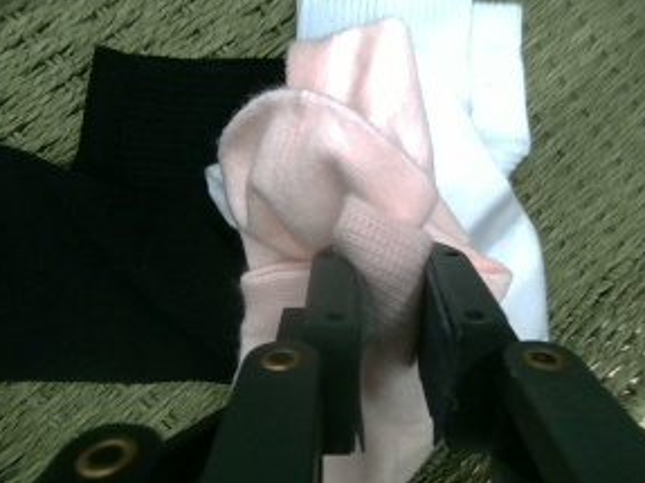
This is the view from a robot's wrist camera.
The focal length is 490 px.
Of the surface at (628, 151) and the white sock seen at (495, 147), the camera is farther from the surface at (628, 151).
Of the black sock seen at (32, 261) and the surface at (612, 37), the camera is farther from the surface at (612, 37).
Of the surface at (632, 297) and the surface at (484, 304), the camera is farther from the surface at (632, 297).
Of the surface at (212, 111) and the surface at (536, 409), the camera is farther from the surface at (212, 111).
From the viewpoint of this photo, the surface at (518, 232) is 202mm away.
